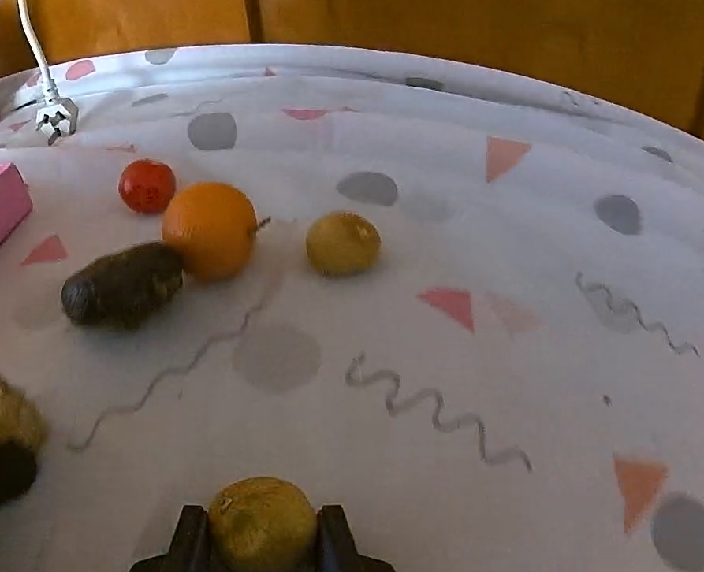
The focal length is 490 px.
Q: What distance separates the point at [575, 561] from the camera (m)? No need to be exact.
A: 0.11 meters.
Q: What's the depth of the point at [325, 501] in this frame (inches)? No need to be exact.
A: 5 inches.
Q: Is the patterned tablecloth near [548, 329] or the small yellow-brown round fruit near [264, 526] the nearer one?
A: The small yellow-brown round fruit.
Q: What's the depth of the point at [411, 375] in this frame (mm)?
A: 159 millimeters.
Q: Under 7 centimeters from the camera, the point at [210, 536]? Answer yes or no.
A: No.
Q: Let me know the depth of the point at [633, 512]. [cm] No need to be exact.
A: 12 centimeters.
